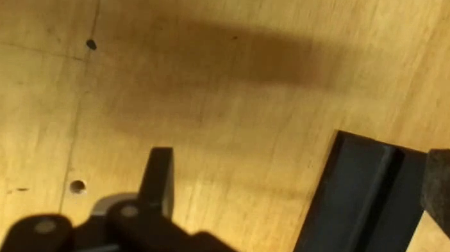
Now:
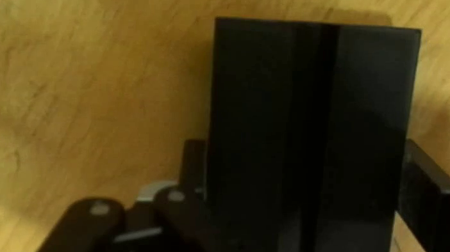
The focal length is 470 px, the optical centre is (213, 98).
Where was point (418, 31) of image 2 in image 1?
out of view
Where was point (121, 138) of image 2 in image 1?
out of view
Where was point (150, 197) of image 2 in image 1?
on the gripper
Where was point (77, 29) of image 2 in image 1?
out of view
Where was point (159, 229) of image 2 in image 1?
on the gripper
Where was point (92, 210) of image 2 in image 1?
on the gripper
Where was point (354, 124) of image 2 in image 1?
out of view
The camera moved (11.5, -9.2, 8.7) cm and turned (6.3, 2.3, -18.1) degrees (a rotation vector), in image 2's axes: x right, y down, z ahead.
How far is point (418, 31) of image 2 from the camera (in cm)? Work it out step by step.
In image 1: out of view, so can't triangulate
Estimated depth: about 14.9 cm
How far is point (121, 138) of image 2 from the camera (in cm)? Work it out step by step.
In image 1: out of view, so can't triangulate
Estimated depth: about 17.2 cm
